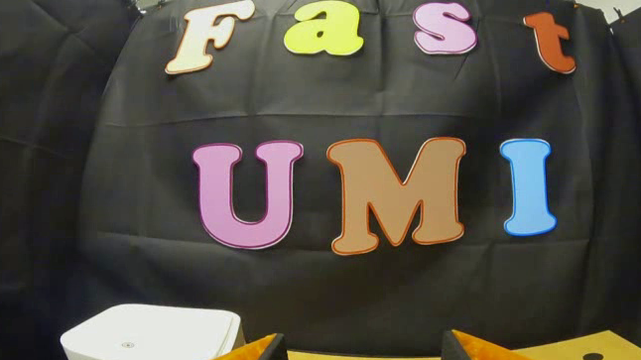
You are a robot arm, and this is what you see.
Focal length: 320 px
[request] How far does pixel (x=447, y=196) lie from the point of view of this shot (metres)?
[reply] About 0.703 metres from the camera.
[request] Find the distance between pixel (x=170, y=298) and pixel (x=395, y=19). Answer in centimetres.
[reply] ~110.9 centimetres
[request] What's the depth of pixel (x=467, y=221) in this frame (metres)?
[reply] It's 0.691 metres away.
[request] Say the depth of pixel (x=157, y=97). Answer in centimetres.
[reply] Looks like 85.5 centimetres.
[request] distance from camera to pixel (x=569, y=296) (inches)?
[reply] Depth: 23.2 inches.
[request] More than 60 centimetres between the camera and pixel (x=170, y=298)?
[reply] Yes.
